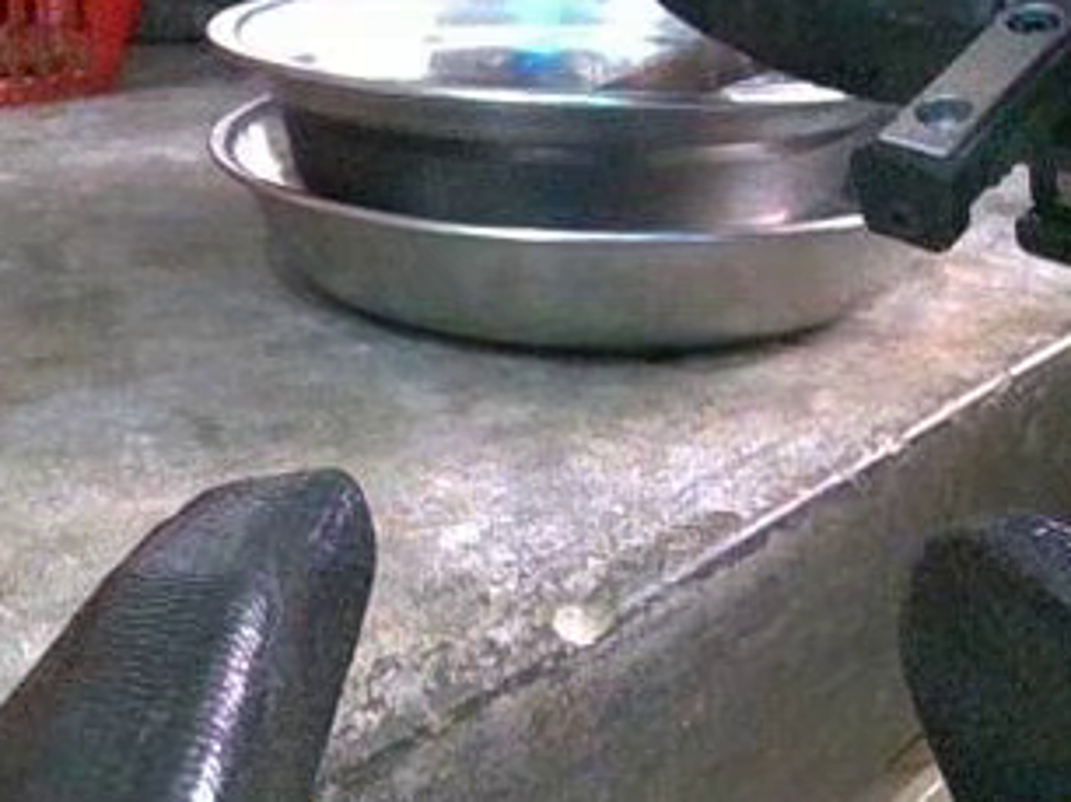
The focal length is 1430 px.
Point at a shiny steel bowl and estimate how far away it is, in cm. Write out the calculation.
Pixel: (551, 288)
Edge pixels: (257, 199), (841, 312)
Size in pixels = √((841 − 257)² + (312 − 199)²) = 595 px
Physical size ≈ 11.9 cm
Depth = focal length × physical size ÷ size in pixels = 1430 × 11.9 ÷ 595 = 28.6 cm
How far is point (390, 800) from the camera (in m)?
0.171
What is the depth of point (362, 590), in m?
0.104
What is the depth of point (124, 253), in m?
0.340
